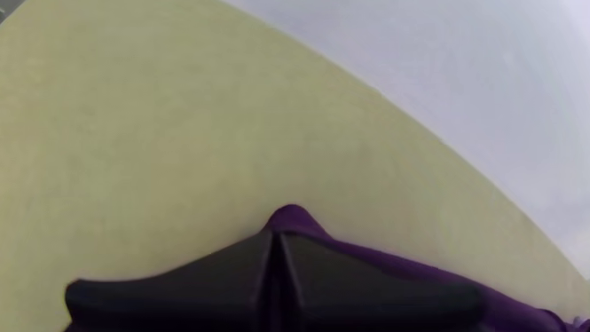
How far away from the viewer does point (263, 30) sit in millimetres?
230

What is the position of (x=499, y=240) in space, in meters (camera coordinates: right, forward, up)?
(0.228, 0.277, -0.082)

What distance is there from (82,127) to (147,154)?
0.04 metres

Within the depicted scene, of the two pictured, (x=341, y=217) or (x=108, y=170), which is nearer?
(x=108, y=170)

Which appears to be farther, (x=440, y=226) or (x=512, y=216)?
(x=512, y=216)

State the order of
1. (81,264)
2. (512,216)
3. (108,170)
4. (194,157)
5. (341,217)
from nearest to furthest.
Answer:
(81,264)
(108,170)
(194,157)
(341,217)
(512,216)

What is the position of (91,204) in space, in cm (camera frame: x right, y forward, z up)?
(-10.9, 13.8, -2.2)

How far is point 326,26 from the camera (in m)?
0.35

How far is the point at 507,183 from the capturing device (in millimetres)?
463

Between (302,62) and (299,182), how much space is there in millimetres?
100

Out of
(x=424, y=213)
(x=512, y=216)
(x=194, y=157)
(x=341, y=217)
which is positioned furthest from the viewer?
(x=512, y=216)

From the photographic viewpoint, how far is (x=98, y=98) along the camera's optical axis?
157mm

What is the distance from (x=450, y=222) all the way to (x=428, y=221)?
1.24 inches

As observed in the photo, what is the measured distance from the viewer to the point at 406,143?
25.3 centimetres

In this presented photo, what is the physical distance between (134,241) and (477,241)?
291 millimetres

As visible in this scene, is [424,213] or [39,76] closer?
[39,76]

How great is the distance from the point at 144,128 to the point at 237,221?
7.8 cm

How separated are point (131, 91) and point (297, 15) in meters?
0.25

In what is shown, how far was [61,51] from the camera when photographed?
6.01 inches

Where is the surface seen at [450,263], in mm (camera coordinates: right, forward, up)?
(135, 231, -84)

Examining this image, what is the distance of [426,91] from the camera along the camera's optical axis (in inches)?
14.96

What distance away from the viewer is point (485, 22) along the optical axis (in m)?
0.27

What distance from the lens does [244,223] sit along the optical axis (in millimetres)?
172
